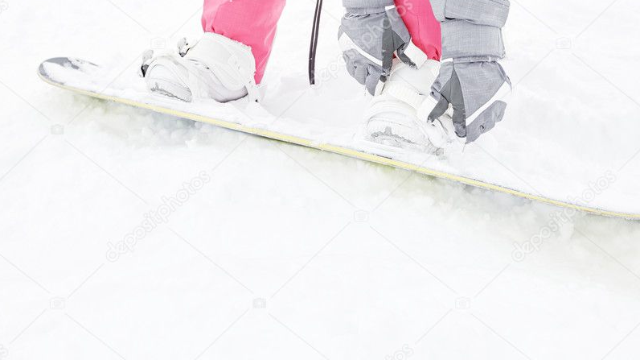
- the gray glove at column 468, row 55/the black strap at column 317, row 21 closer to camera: gray glove
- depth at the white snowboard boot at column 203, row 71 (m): 1.68
